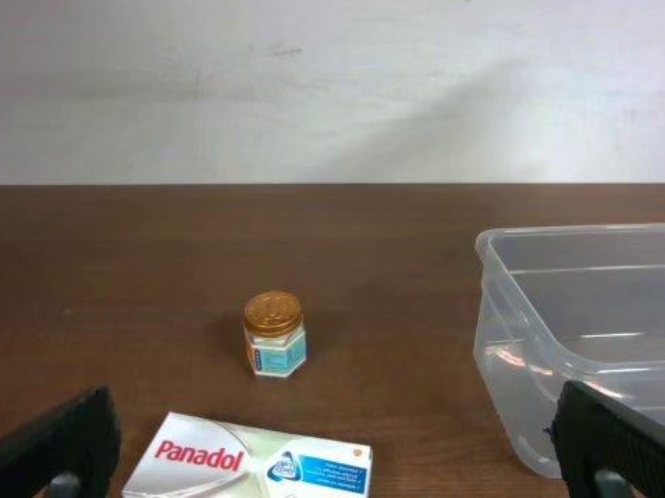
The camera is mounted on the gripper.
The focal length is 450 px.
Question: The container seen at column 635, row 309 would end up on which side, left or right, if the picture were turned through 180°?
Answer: left

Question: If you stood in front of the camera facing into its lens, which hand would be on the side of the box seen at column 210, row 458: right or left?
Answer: right

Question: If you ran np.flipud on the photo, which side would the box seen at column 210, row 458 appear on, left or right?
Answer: left

